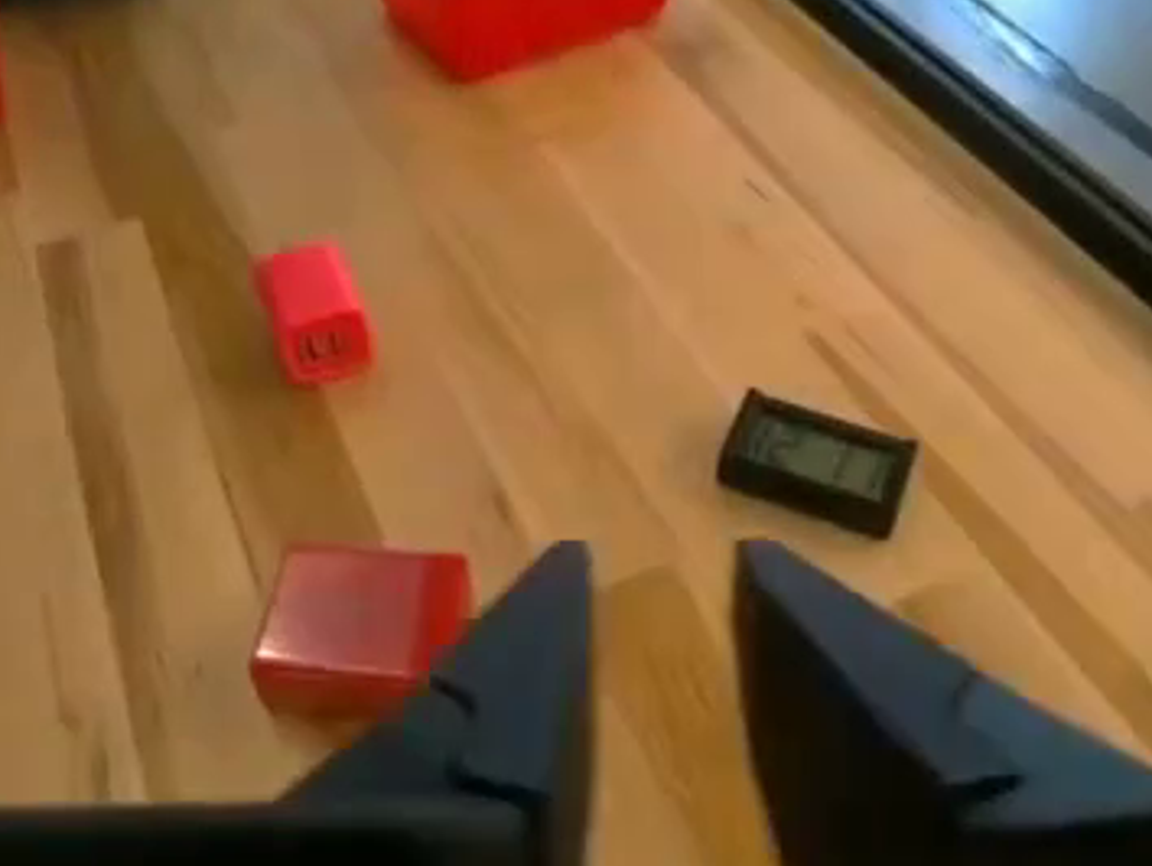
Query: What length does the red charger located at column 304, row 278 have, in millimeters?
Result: 51 millimeters, roughly.
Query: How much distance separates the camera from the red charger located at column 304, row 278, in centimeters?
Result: Close to 38.6 centimeters.
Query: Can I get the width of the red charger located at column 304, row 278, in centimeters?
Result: It measures about 3.1 centimeters.
